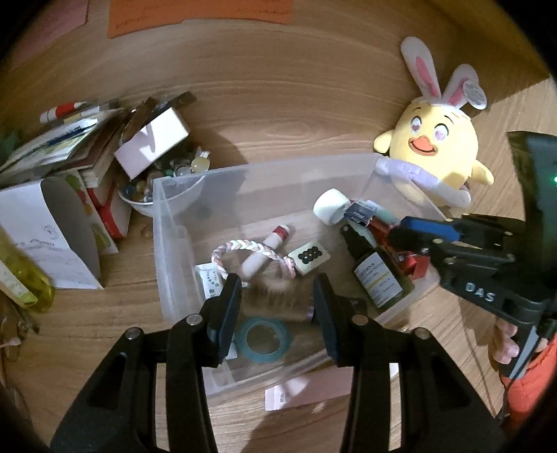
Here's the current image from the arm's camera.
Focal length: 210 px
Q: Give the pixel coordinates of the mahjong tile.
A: <309, 257>
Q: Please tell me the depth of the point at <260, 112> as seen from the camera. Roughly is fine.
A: 25 cm.
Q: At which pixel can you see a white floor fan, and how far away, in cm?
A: I don't see the white floor fan anywhere in the frame.
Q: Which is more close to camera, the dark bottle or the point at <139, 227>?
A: The dark bottle.
